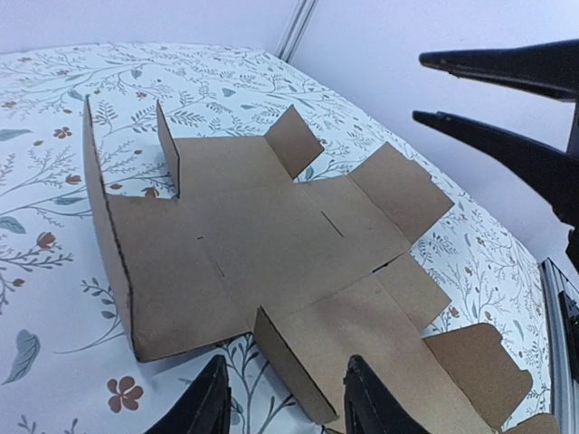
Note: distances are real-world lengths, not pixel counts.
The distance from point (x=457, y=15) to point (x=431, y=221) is 44.2 centimeters.
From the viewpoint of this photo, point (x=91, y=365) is 10.4 centimeters away.
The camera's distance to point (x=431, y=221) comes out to 25.9 centimeters.
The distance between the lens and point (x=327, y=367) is 15.2 centimeters.
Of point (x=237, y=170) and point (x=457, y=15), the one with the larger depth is point (x=457, y=15).
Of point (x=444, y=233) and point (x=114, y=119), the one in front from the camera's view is point (x=114, y=119).
